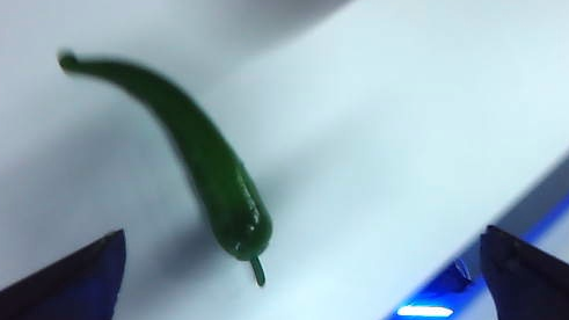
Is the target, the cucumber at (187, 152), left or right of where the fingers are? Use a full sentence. Relative to my fingers, the cucumber at (187, 152) is on my left.
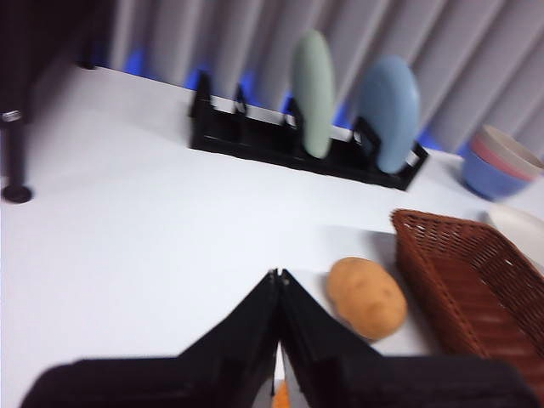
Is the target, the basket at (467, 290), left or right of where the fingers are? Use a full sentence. Relative to my fingers, the basket at (467, 290) is on my right.
